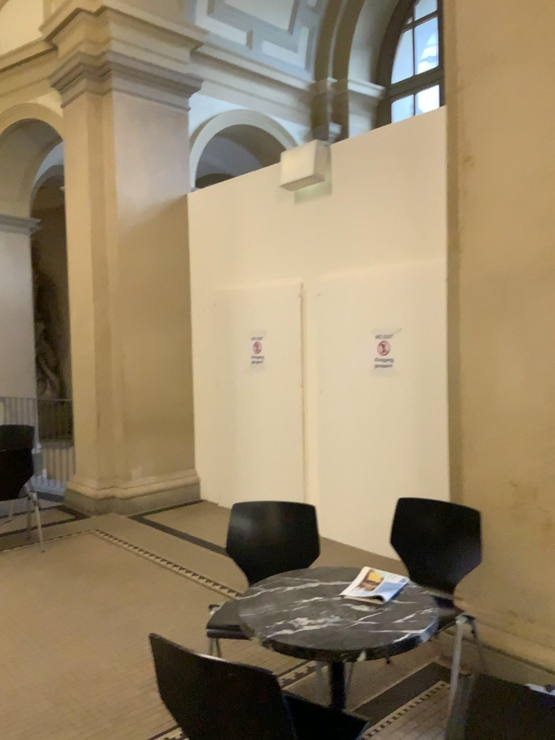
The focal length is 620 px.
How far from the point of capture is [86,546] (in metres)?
4.75

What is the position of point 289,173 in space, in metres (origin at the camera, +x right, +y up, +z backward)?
(0.08, 1.56, -4.98)

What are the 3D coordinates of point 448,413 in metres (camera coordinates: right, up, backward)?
(0.84, -0.23, -3.07)

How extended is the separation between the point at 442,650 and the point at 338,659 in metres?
1.55

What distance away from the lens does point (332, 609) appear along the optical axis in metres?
1.94

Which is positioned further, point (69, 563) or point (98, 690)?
point (69, 563)

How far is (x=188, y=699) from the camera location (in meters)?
1.60

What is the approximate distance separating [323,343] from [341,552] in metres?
1.59

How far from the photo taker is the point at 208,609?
3.45 metres

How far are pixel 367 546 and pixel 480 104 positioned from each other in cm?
312

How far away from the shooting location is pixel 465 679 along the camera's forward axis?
2645 mm

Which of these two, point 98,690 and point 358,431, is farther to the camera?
point 358,431

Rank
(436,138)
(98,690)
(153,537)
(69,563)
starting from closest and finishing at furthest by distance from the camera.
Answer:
(98,690), (436,138), (69,563), (153,537)

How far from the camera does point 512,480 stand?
280 centimetres

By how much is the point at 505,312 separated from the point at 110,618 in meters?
2.71

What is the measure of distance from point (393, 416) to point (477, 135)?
2.14m

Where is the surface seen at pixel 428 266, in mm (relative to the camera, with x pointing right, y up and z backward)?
(1013, 692, -4203)

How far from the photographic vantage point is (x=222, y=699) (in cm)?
152

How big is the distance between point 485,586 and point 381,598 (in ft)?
3.72

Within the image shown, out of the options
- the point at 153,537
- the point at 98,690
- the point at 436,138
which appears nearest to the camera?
the point at 98,690

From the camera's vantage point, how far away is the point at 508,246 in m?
2.77

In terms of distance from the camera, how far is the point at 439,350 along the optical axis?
4176 mm

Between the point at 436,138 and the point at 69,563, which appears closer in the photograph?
the point at 436,138
